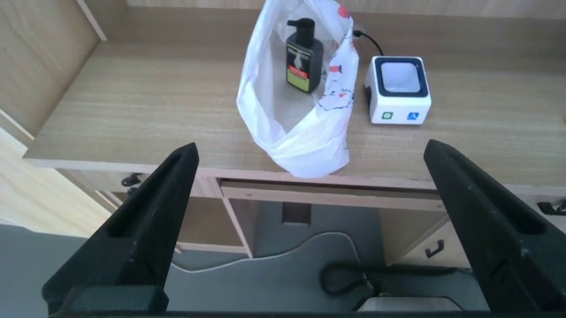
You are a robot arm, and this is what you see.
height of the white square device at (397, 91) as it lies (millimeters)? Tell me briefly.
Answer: Its top is 66 millimetres up.
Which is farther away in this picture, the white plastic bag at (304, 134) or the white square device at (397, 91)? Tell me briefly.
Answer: It would be the white square device.
